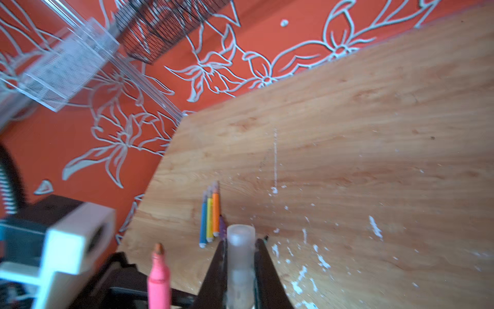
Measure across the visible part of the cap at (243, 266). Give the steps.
Actual size: about 1.1 cm
Edge pixels: (227, 266), (254, 266)
Size in the image = 254 - 227 = 27 px
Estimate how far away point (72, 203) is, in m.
0.123
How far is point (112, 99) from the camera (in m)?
0.680
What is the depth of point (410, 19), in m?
0.405
